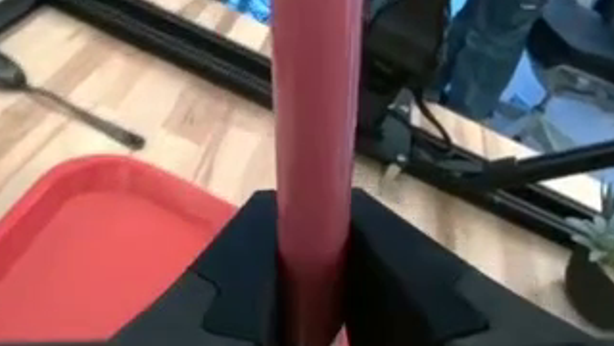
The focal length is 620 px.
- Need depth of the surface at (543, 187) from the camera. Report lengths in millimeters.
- 759mm.
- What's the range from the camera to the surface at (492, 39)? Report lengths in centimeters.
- 238.0cm.
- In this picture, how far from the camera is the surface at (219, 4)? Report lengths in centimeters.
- 80.4cm.
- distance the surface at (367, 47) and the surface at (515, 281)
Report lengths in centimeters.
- 26.9cm.
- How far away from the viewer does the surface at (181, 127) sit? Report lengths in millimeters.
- 591mm.
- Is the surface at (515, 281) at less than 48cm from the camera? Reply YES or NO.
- NO.
